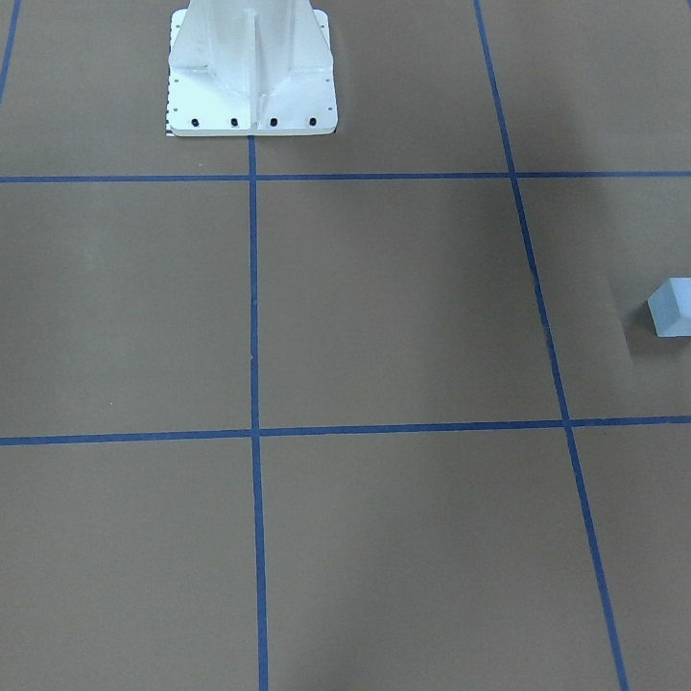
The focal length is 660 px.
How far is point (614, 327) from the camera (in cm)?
92.0
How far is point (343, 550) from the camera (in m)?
0.780
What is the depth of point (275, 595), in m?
0.753
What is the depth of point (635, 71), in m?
1.125
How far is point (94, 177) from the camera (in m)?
0.978
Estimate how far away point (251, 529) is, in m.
0.785
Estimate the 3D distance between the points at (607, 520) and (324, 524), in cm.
34.5
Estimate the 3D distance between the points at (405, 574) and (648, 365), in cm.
44.2
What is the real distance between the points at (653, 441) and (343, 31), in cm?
81.1
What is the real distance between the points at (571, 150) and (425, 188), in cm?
25.6
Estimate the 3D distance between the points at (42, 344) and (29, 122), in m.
0.381
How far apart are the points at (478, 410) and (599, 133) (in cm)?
53.5
